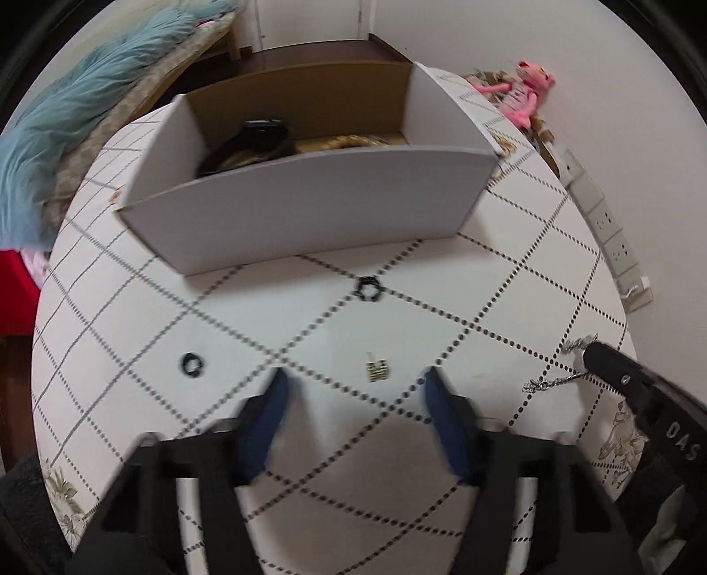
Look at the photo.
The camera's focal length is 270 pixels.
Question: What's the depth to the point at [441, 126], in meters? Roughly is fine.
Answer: About 0.14 meters

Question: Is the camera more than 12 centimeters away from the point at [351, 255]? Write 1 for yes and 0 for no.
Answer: 1

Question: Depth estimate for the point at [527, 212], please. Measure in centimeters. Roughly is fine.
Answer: About 18 centimeters

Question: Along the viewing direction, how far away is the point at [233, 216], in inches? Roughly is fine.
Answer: About 4 inches

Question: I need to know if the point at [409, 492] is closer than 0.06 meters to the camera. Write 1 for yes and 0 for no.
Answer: 0

